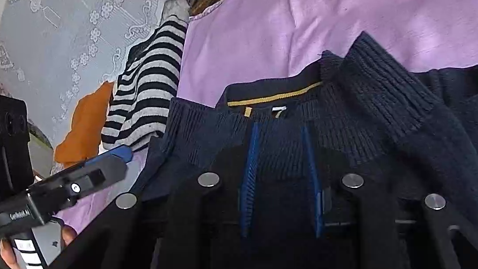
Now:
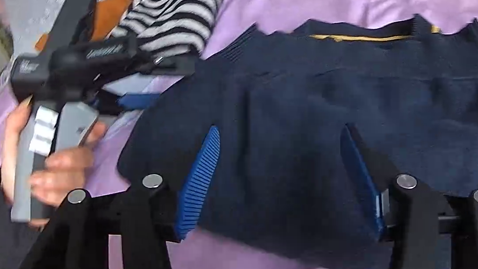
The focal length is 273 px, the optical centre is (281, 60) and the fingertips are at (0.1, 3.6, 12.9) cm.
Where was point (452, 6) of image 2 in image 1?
[389, 1]
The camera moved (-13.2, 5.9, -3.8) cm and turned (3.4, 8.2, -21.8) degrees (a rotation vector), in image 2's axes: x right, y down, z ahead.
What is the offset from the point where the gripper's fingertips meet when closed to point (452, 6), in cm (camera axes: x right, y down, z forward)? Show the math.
Match in image 1: (389, 1)
Lens distortion: too large to triangulate
Estimated depth ≈ 27.1 cm
Right of the camera ≈ 20.1 cm
Down from the camera ≈ -6.3 cm
Offset = (right, down, depth) − fingertips = (20.1, -6.3, 27.1) − (0.1, 3.6, 12.9) = (20.0, -9.9, 14.2) cm
Between the fingers? no
